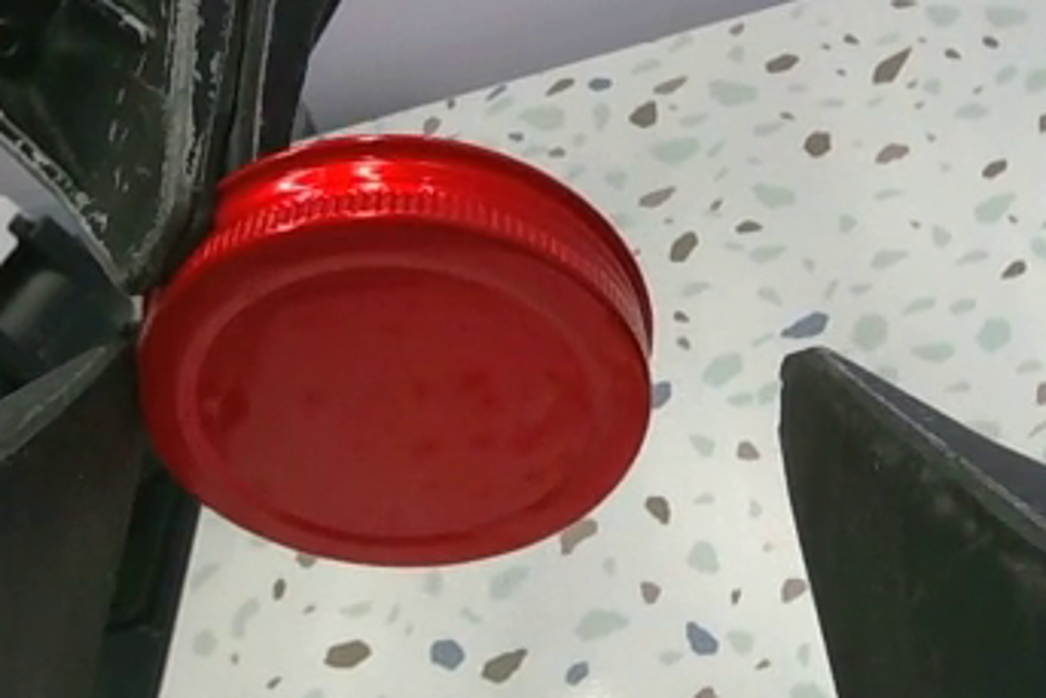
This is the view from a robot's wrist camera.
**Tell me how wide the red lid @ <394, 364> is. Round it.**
6cm

